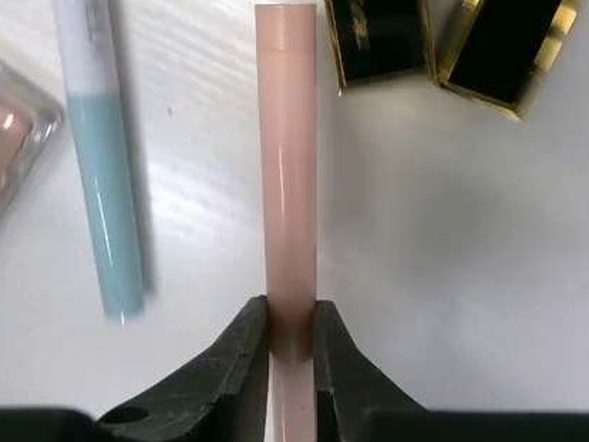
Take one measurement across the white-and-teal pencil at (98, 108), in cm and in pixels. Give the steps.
Real size ≈ 1.4 cm
Opposite edges: (69, 113), (122, 105)
Size in the image = √((122 - 69)² + (113 - 105)²) = 54 px
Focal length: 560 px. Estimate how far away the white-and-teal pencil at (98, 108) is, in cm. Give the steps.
Distance from the camera = focal length × real size / size in the image = 560 × 1.4 / 54 = 14.5 cm
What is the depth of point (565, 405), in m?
0.20
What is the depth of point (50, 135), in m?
0.16
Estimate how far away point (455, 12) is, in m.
0.14
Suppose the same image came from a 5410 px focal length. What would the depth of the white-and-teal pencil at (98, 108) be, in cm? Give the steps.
Distance from the camera = focal length × real size / size in the image = 5410 × 1.4 / 54 = 140.3 cm
